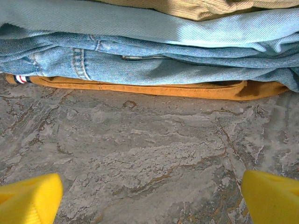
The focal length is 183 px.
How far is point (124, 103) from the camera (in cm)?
20.3
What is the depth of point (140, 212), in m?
0.137
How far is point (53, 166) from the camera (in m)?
0.158
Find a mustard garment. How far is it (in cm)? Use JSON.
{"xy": [187, 88], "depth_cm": 19.6}
